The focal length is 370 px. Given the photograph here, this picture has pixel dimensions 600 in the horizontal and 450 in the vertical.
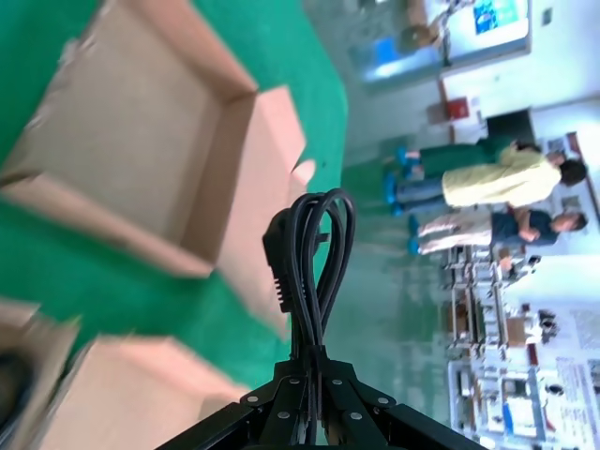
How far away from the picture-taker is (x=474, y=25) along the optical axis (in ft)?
15.828

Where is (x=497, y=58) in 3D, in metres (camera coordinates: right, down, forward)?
(2.685, -2.307, 4.989)

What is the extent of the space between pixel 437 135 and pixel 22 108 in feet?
18.150

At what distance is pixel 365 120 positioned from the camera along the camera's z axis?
323.0 cm

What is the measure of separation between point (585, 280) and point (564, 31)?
3.129 meters

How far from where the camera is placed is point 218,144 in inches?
17.29

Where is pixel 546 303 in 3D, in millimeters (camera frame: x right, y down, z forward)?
(3074, 966, 4573)

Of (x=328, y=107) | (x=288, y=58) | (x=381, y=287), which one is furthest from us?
(x=381, y=287)

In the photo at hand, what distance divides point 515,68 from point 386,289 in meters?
4.017

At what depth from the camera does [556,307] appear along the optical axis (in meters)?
4.516

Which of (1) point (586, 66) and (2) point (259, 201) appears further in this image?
(1) point (586, 66)

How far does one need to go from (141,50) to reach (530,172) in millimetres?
3053

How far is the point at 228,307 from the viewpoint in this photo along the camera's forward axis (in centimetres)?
44.0

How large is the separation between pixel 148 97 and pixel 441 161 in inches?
132.07

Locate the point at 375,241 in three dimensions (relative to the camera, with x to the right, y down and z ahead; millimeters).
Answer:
(594, 120, 2968)

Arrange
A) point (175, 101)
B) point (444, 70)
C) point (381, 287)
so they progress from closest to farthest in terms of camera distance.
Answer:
point (175, 101) → point (381, 287) → point (444, 70)

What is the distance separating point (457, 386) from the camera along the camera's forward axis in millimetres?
4227

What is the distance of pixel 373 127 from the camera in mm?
3352

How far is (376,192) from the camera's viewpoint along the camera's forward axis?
318.0 cm

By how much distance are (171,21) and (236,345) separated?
1.209 ft

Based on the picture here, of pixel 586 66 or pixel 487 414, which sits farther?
pixel 586 66

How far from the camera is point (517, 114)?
5.389 meters

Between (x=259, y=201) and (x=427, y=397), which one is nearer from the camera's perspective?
(x=259, y=201)
